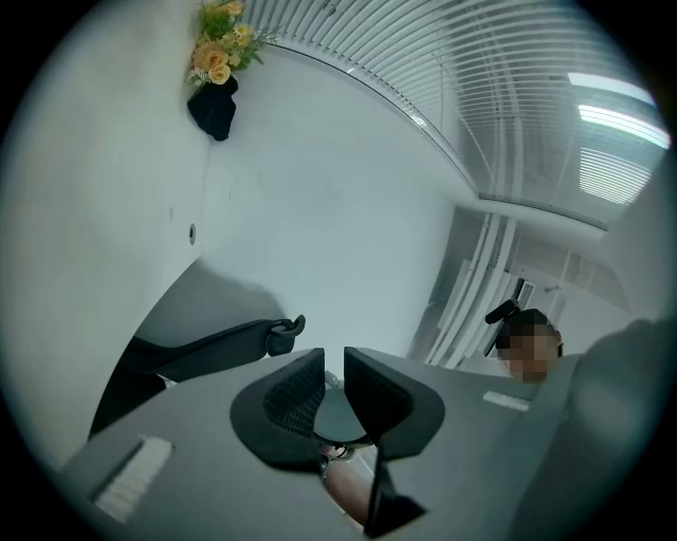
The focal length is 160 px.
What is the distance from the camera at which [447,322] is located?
149.0 centimetres

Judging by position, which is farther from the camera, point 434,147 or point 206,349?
point 434,147

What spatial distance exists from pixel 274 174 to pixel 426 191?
1029mm

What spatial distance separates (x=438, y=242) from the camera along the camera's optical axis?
4.288 feet

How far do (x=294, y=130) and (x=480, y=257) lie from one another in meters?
1.729

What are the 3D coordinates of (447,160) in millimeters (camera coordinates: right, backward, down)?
(544, -605, -541)

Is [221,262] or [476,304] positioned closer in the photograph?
[221,262]

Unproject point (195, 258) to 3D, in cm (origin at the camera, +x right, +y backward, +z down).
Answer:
(-48.1, -43.5, -3.7)

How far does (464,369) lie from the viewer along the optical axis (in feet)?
5.256

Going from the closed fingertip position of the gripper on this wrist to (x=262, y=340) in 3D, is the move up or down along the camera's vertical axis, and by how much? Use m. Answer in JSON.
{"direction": "down", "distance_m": 0.235}

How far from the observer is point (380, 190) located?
2.656 ft

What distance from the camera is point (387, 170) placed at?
790mm

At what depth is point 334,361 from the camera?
110.7cm

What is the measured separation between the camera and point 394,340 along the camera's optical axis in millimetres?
1476

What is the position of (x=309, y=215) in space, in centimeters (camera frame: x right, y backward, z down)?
(-12.3, -66.9, -23.7)

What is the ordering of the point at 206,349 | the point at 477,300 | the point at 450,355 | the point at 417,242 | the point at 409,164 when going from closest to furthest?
the point at 206,349, the point at 409,164, the point at 417,242, the point at 477,300, the point at 450,355

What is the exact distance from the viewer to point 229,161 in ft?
1.460

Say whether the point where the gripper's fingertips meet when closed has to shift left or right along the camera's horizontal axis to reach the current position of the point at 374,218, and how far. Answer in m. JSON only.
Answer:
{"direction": "right", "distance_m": 0.200}

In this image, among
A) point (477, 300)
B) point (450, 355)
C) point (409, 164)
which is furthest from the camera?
point (450, 355)

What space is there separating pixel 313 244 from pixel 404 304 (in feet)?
3.348

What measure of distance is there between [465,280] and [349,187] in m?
1.452

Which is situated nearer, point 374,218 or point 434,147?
point 434,147

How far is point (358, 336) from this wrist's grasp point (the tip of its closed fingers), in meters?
1.128

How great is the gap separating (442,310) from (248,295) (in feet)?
7.001

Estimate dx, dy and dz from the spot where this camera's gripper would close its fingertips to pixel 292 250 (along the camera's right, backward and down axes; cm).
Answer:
(-20.6, -57.5, -13.5)

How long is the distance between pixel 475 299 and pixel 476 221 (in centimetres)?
87.5

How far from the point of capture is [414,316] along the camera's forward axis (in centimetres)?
152.3
